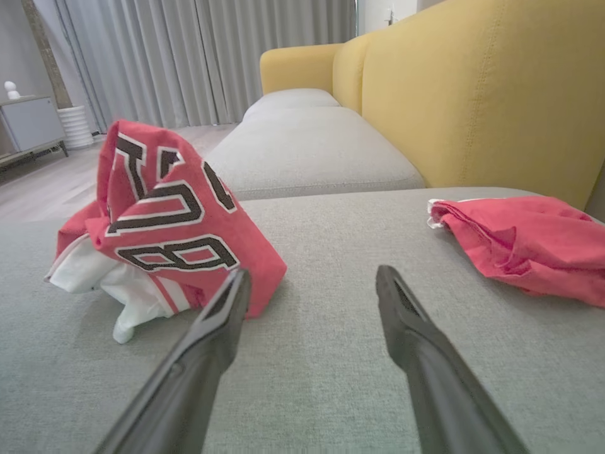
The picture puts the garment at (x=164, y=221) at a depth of 17.9 cm.
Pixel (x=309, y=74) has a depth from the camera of 266.5 cm.
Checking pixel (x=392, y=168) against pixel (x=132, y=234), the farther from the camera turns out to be pixel (x=392, y=168).
